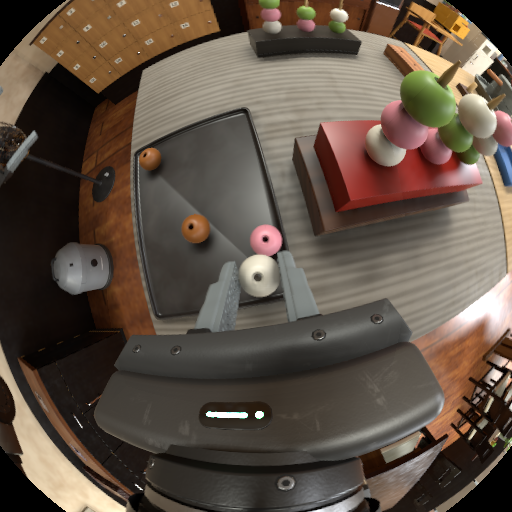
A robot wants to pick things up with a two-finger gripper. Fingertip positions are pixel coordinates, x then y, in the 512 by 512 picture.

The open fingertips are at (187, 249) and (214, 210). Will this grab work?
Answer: Yes

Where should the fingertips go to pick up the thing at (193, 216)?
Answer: [[193, 251], [207, 208]]

